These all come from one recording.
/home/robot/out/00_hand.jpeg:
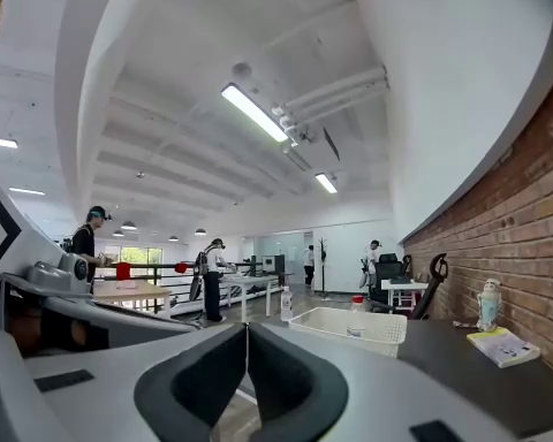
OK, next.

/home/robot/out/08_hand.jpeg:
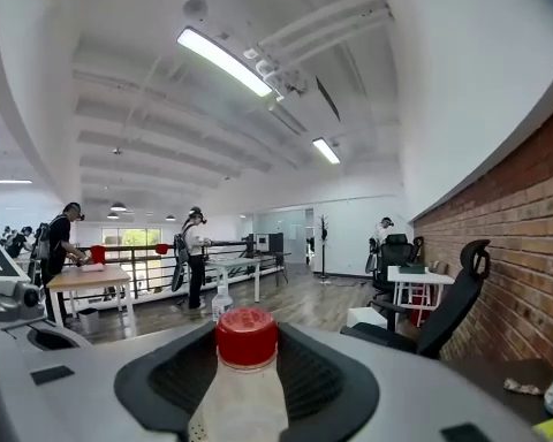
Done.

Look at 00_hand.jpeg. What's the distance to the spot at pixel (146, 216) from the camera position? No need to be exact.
18 feet
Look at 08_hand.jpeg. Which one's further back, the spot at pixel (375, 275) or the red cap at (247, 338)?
the spot at pixel (375, 275)
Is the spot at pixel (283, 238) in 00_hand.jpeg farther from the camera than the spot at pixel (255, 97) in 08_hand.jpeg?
yep
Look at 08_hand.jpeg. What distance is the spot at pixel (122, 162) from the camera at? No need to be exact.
13 feet
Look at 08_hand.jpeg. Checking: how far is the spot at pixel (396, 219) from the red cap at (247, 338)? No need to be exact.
16 feet
